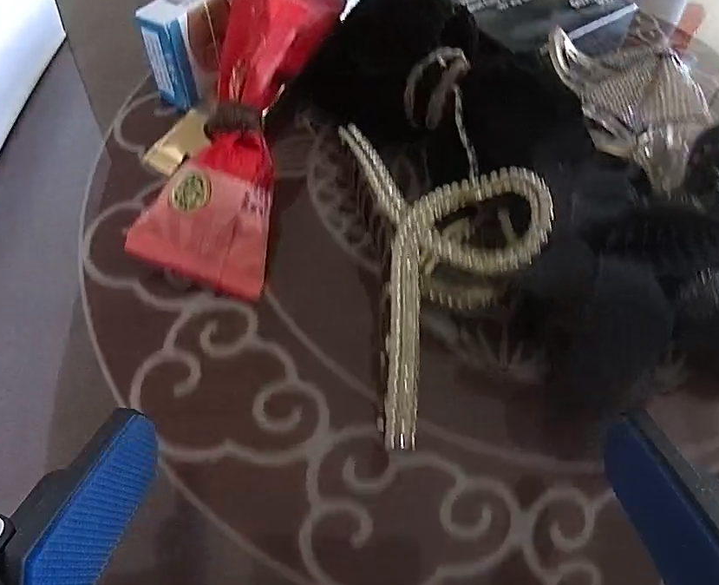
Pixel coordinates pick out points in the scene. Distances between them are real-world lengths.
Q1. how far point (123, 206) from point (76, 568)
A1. 12.9 cm.

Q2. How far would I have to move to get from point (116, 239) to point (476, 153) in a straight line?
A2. 11.8 cm.

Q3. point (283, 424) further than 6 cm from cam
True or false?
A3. True.

